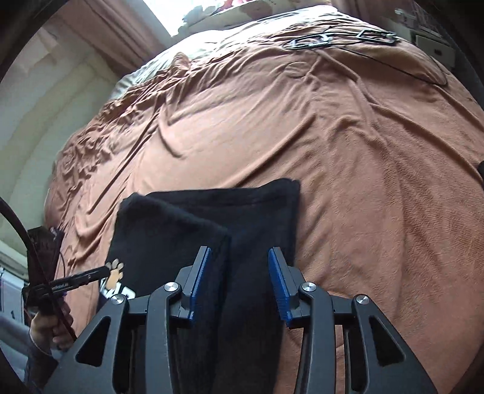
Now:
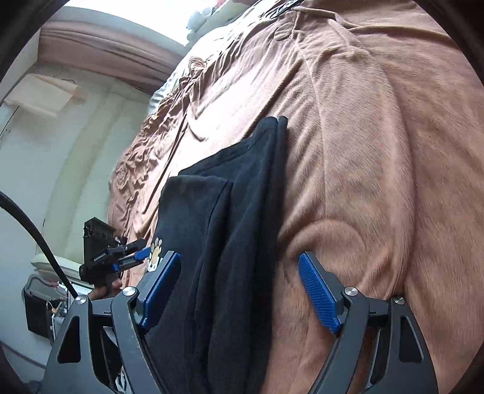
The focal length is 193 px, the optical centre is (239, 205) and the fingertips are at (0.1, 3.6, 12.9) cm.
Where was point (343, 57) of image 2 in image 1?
[360, 135]
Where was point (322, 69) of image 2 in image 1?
[338, 138]
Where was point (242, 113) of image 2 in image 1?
[235, 146]
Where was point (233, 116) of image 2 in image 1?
[222, 145]
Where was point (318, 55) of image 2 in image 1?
[336, 120]
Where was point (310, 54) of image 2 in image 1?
[325, 112]
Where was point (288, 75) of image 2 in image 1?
[300, 129]
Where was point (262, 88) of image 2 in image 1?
[263, 127]
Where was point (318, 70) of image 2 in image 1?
[334, 138]
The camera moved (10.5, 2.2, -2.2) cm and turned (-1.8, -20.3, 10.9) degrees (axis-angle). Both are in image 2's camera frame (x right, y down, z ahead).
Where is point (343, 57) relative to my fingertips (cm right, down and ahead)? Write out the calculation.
Match in image 1: (360, 135)
Lens distortion: too large to triangulate
Estimated depth ≈ 13.5 cm
Right of the camera ≈ 11.0 cm
Down from the camera ≈ -15.6 cm
Offset = (right, down, depth) - fingertips = (11.0, -15.6, 13.5) - (0.1, 3.6, 12.9) = (10.9, -19.2, 0.6) cm
Between the fingers? no
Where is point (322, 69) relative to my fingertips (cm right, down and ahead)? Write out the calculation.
Match in image 1: (338, 138)
Lens distortion: too large to triangulate
Estimated depth ≈ 15.5 cm
Right of the camera ≈ 9.1 cm
Down from the camera ≈ -14.7 cm
Offset = (right, down, depth) - fingertips = (9.1, -14.7, 15.5) - (0.1, 3.6, 12.9) = (9.0, -18.3, 2.6) cm
Between the fingers? no
